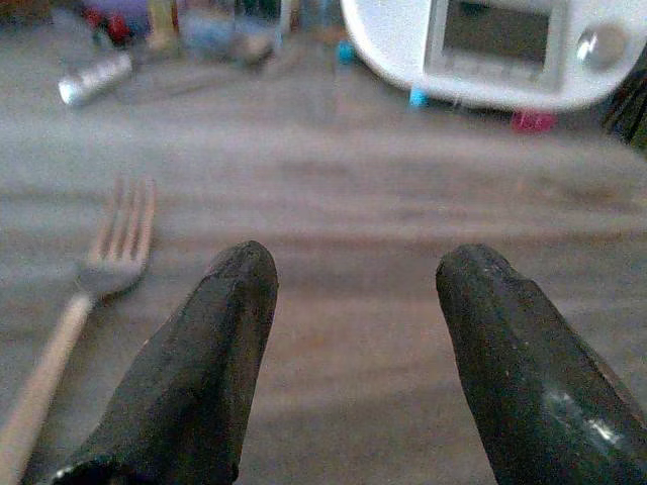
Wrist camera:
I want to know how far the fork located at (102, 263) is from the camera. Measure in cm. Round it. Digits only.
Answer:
16
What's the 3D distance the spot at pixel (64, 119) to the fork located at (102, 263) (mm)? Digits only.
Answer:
150
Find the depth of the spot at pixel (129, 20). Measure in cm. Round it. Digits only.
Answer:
41
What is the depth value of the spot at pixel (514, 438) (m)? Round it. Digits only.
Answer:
0.06
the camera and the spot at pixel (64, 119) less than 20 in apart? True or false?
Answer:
True.
